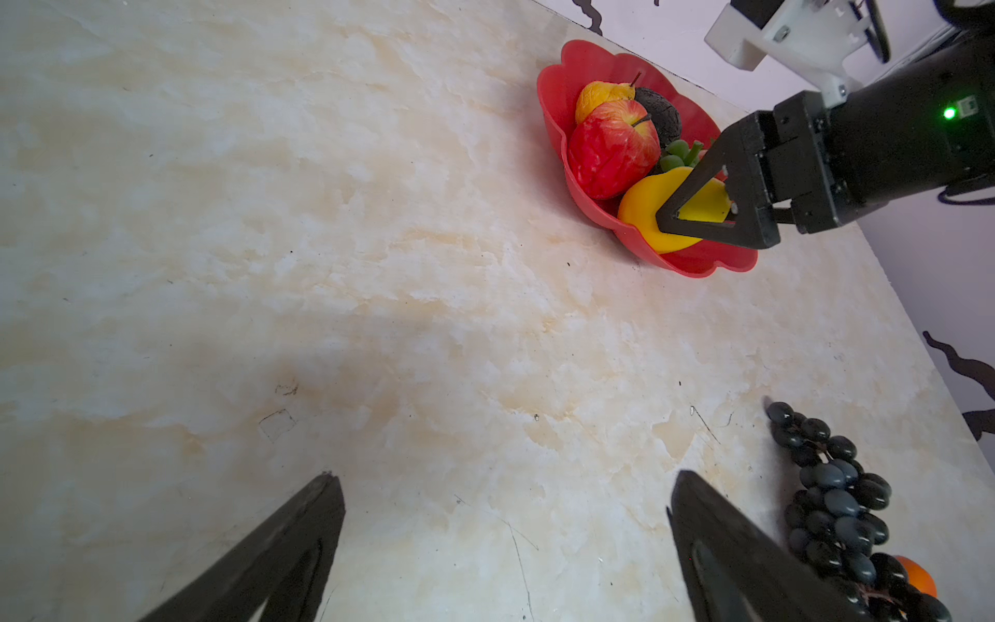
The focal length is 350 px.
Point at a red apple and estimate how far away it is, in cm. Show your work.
Location: (613, 154)
Edge pixels: (588, 115), (637, 180)
Apparent size = sqrt((637 - 588)^2 + (180 - 115)^2) = 81 px
Physical size: about 6.4 cm
Distance = focal length * physical size / apparent size = 350 * 6.4 / 81 = 27.7 cm
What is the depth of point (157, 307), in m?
0.17
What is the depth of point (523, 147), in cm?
31.8
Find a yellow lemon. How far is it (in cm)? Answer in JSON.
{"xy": [648, 195], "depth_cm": 27.0}
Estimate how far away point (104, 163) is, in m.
0.18
